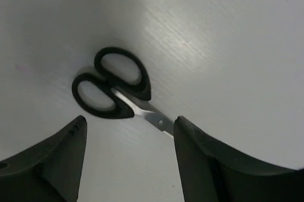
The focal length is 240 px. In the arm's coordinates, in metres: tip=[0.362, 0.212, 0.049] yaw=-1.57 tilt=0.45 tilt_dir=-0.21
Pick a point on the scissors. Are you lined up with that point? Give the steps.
Scissors: pixel (112, 91)
Going straight down, the gripper lands at: (123, 84)
Offset right in the picture ≈ -0.009 m
Offset up in the picture ≈ -0.007 m
Picture right, in the arm's axes = (cos(yaw), sin(yaw)) = (cos(-1.57), sin(-1.57)) = (0.001, -1.000)
Picture up, in the arm's axes = (-sin(yaw), cos(yaw)) = (1.000, 0.001)
Move = offset right × picture right + offset up × picture up = -0.009 × (0.001, -1.000) + (-0.007) × (1.000, 0.001) = (-0.007, 0.009) m
Target = tip + move = (0.362, 0.212) + (-0.007, 0.009) = (0.355, 0.221) m
Length of the move = √((-0.007)² + 0.009²) = 0.011 m
Lined up (within 0.02 m)? 0.011 < 0.02, so yes
